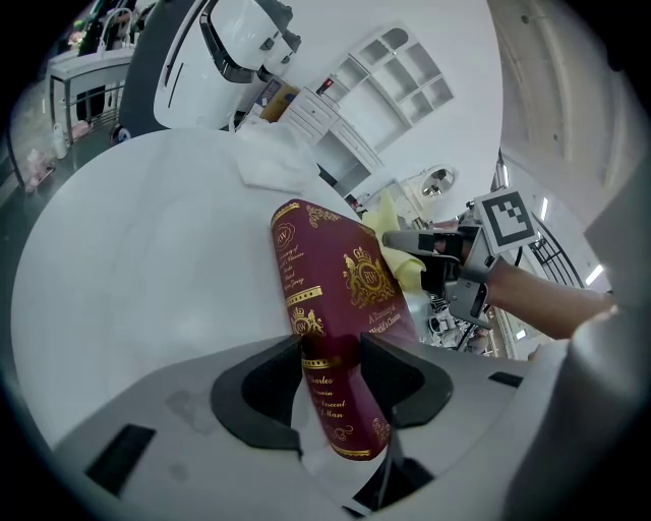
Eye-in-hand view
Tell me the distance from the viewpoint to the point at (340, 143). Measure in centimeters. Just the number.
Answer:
163.9
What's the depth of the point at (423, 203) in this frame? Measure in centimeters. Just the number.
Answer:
217.6
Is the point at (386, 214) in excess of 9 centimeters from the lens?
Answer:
yes
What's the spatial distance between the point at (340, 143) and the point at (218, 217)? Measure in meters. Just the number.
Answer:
2.083
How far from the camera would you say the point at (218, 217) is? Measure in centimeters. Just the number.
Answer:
11.9
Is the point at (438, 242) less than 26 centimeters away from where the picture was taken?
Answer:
yes
